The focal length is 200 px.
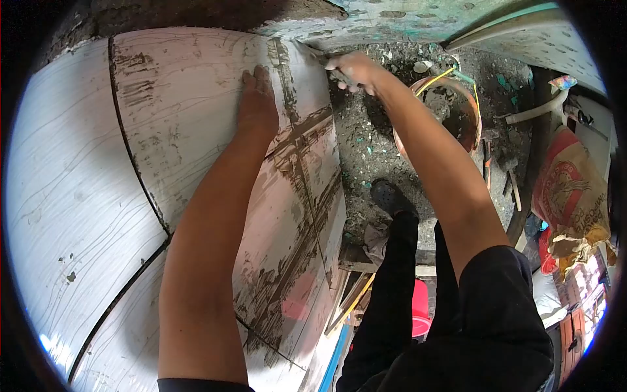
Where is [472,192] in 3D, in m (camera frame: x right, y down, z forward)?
(0.191, -0.008, 0.189)

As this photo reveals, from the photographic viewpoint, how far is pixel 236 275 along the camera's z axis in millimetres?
296

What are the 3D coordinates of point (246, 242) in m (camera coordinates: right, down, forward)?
(-0.116, 0.074, 0.320)

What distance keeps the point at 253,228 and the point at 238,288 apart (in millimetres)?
108

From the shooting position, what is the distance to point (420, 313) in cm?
92.1

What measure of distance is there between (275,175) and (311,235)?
24.4 cm

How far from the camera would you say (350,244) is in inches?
41.83

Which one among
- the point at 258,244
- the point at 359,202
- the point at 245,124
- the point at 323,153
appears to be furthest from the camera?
the point at 359,202

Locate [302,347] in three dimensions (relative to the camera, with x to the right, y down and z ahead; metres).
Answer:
(-0.041, 0.492, 0.533)

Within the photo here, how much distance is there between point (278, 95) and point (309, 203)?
0.300 m

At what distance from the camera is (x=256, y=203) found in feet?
1.140

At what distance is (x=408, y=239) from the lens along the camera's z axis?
66.0cm

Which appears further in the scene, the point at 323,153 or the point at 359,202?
the point at 359,202

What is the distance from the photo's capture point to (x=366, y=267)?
3.111 ft

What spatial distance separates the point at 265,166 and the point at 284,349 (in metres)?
0.469

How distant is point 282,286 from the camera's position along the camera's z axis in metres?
0.431

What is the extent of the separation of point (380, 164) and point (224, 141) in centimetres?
66.2

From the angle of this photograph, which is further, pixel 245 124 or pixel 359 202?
pixel 359 202

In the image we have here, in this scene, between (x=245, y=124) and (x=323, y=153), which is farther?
(x=323, y=153)

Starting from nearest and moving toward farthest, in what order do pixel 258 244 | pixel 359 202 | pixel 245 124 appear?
pixel 245 124 → pixel 258 244 → pixel 359 202

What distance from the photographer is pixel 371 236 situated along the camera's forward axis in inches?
36.75

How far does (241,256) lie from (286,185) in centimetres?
19.2

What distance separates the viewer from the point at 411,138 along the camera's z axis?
0.242 m
